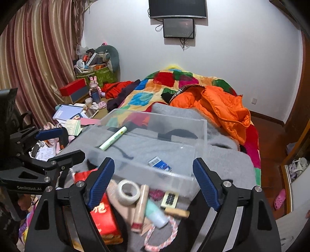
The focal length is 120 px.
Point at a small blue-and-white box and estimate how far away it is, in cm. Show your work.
Location: (159, 164)
Opposite edges: (151, 159), (171, 170)
Size in the image = √((171 − 151)² + (170 − 159)²) = 23 px
Real size ≈ 5.0 cm
Distance = focal length × real size / size in the image = 120 × 5.0 / 23 = 26.1 cm
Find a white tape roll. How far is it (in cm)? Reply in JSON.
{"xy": [129, 192], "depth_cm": 17.6}
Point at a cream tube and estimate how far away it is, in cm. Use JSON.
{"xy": [140, 209], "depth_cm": 15.6}
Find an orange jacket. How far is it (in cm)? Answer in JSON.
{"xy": [219, 108], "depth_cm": 39.8}
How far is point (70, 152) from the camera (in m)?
0.123
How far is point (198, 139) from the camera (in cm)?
29.3
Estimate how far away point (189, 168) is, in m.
0.248
